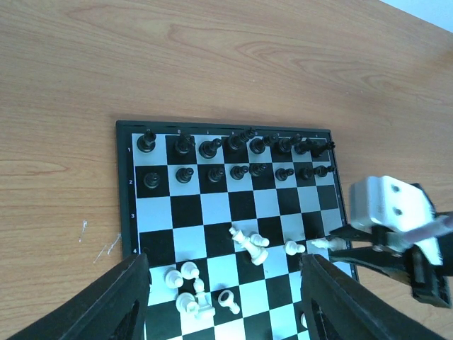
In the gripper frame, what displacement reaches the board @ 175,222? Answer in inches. Left 1.9 in, then down 3.4 in, then forward 6.0 in.
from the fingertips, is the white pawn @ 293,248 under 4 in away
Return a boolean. False
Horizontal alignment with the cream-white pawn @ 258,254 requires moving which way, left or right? Right.
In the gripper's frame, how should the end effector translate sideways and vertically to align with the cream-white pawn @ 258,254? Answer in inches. Right 1.3 in, then down 4.9 in.
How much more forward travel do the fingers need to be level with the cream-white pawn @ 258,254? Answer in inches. 5.8 in.
